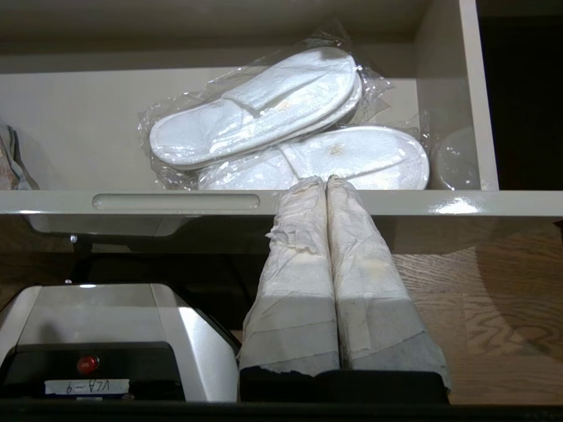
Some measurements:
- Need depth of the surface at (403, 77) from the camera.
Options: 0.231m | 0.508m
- 0.508m
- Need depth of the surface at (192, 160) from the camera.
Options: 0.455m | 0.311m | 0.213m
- 0.455m
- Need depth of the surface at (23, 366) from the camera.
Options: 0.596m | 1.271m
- 0.596m
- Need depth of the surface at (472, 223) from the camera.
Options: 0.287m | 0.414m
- 0.287m
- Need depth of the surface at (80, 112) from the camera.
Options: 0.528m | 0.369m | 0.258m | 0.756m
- 0.528m
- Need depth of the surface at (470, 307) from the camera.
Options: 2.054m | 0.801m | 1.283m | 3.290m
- 0.801m
